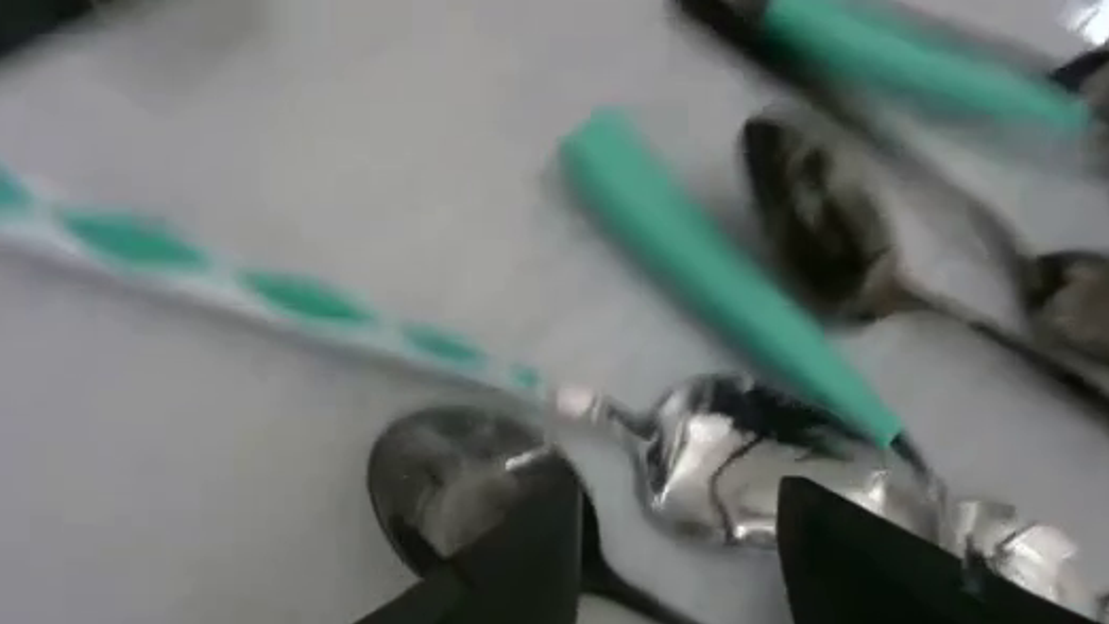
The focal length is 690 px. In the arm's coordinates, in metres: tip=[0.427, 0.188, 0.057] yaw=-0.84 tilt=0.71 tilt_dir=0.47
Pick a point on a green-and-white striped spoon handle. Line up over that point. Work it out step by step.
Green-and-white striped spoon handle: at (113, 243)
Where the gripper would land: (610, 534)
Gap right in the picture ≈ -0.108 m
Gap up in the picture ≈ 0.055 m
Picture right, in the arm's axes = (cos(yaw), sin(yaw)) = (cos(-0.84), sin(-0.84)) = (0.667, -0.745)
Picture up, in the arm's axes = (-sin(yaw), cos(yaw)) = (0.745, 0.667)
Move = gap right * picture right + gap up * picture up = -0.108 * (0.667, -0.745) + 0.055 * (0.745, 0.667) = (-0.031, 0.117) m
Target = tip + move = (0.427, 0.188) + (-0.031, 0.117) = (0.396, 0.305) m
Distance to move = sqrt((-0.031)^2 + 0.117^2) = 0.121 m
Already lined up (within 0.02 m)? 0.121 >= 0.02, so no
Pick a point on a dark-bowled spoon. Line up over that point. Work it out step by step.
Dark-bowled spoon: at (459, 457)
Where the gripper would land: (610, 534)
Gap right in the picture ≈ -0.035 m
Gap up in the picture ≈ 0.012 m
Picture right, in the arm's axes = (cos(yaw), sin(yaw)) = (cos(-0.84), sin(-0.84)) = (0.667, -0.745)
Picture up, in the arm's axes = (-sin(yaw), cos(yaw)) = (0.745, 0.667)
Move = gap right * picture right + gap up * picture up = -0.035 * (0.667, -0.745) + 0.012 * (0.745, 0.667) = (-0.014, 0.034) m
Target = tip + move = (0.427, 0.188) + (-0.014, 0.034) = (0.413, 0.222) m
Distance to move = sqrt((-0.014)^2 + 0.034^2) = 0.037 m
Already lined up (within 0.02 m)? 0.037 >= 0.02, so no
